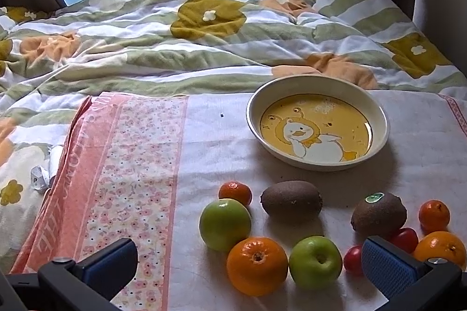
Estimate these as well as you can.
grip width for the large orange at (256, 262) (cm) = 5.8
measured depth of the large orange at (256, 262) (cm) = 31.3
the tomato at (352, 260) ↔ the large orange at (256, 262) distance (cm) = 10.2
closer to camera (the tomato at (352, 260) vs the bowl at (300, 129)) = tomato
